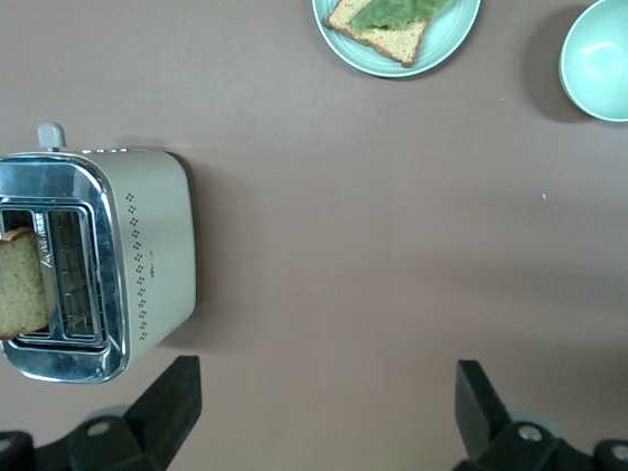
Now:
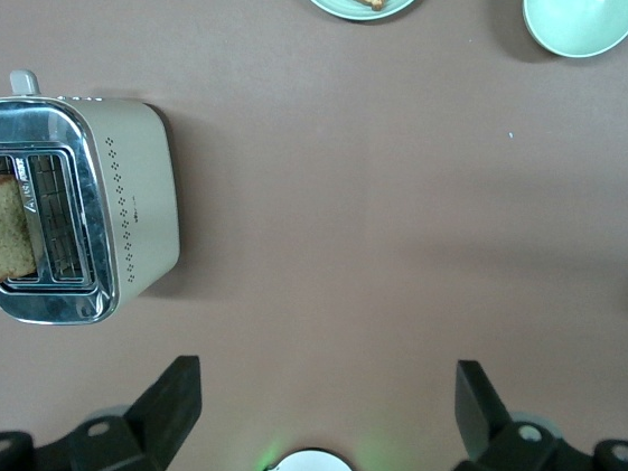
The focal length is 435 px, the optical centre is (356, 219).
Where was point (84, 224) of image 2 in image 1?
[99, 281]
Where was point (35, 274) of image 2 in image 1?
[46, 329]
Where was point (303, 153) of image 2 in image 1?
[326, 208]
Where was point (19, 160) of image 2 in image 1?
[39, 215]
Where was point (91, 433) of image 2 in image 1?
on the gripper
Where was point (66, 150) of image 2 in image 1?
[86, 207]
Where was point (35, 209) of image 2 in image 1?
[51, 264]
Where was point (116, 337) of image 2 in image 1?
[127, 385]
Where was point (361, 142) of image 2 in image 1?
[385, 198]
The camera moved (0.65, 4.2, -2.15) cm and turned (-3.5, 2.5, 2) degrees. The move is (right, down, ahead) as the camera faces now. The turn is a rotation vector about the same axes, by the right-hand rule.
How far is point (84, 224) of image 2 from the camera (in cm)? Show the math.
Same point in image 1: (99, 281)
Lens distortion: small
Without the rotation = (99, 281) rotated by (3.5, -2.5, -2) degrees = (77, 265)
Shift in y = 265 - 224 = 41 px
Pixels from centre = 265 - 219 = 46 px
Depth = (focal length * move down - pixels from centre * move ahead) / shift = (435 * 4.2 - 46 * (-2.15)) / 41 = (1827 - (-98.9)) / 41 = 1925.9 / 41 = 47.0 cm
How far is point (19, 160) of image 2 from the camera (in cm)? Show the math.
Same point in image 1: (39, 215)
Lens distortion: small
Without the rotation = (39, 215) rotated by (3.5, -2.5, -2) degrees = (8, 200)
Shift in y = 200 - 160 = 40 px
Pixels from centre = 200 - 219 = -19 px
Depth = (focal length * move down - pixels from centre * move ahead) / shift = (435 * 4.2 - (-19) * (-2.15)) / 40 = (1827 - 40.85) / 40 = 1786.15 / 40 = 44.7 cm
